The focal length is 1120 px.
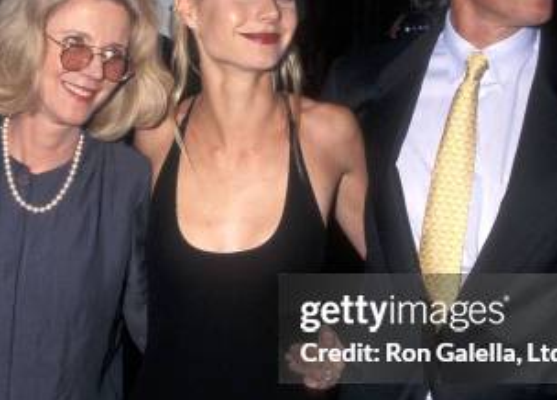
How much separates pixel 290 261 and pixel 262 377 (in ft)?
1.15

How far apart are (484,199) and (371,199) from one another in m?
0.39

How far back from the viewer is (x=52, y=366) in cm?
300

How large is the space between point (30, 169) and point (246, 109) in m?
0.78

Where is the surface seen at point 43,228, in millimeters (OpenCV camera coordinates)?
(-659, 80, 3106)

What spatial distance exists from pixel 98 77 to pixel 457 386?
1.31 m

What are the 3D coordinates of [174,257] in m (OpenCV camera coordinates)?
(-0.31, 0.17, 3.33)

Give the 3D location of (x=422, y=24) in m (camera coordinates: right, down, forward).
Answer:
(0.54, -0.66, 4.32)

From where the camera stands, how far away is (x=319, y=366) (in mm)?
3184

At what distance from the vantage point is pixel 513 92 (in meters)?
3.24

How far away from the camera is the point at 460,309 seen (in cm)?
306

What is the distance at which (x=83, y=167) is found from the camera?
3268mm

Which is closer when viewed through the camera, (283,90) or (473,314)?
(473,314)

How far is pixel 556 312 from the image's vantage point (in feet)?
10.0

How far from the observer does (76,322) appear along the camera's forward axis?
10.1 feet

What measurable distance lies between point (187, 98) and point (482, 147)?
118 cm

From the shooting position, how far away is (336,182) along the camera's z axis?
3.62 m

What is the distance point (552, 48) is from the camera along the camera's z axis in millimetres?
3210

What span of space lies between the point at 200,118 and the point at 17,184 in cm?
78
